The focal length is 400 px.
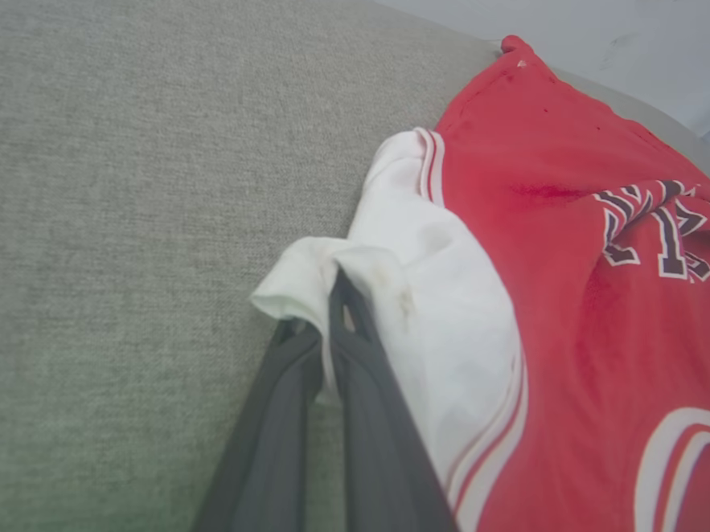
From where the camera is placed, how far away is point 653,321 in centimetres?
18.5

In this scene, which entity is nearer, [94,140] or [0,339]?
[0,339]

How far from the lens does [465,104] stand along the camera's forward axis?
9.27 inches

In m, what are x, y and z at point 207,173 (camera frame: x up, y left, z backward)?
(0.033, 0.052, -0.137)

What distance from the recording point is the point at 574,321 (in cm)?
16.5

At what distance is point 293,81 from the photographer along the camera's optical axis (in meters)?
0.19

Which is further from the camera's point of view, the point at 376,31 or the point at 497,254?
the point at 376,31

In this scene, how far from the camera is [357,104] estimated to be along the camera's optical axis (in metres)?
0.20

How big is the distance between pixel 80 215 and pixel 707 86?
1.33 m

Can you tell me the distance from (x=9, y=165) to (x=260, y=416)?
11.3cm

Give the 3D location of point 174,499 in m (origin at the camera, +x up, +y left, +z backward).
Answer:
(-0.054, 0.041, -0.088)

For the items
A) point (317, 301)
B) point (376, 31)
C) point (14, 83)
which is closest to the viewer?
point (317, 301)

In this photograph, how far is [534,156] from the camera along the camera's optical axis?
0.22 meters

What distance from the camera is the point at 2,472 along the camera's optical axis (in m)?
0.08

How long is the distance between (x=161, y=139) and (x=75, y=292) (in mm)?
64

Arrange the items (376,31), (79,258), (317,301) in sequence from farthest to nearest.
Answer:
(376,31), (79,258), (317,301)

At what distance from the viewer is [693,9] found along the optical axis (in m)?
0.73

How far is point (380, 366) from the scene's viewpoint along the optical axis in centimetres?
7.3

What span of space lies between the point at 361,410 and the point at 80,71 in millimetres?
160

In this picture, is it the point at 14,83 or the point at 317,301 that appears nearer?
the point at 317,301

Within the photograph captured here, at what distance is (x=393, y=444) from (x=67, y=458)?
2.92 inches

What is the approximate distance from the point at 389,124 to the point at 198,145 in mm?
98

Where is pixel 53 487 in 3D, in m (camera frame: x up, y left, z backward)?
(-0.048, 0.064, -0.080)
